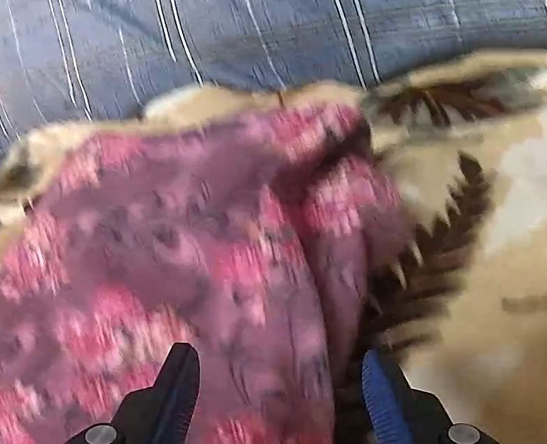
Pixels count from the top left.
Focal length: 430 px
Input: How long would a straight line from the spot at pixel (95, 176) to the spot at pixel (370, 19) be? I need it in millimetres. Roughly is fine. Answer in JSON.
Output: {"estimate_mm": 219}
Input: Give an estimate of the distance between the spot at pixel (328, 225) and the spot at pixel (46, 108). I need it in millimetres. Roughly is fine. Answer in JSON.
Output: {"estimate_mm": 386}
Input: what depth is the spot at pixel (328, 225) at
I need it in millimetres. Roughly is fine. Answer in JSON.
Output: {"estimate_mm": 190}
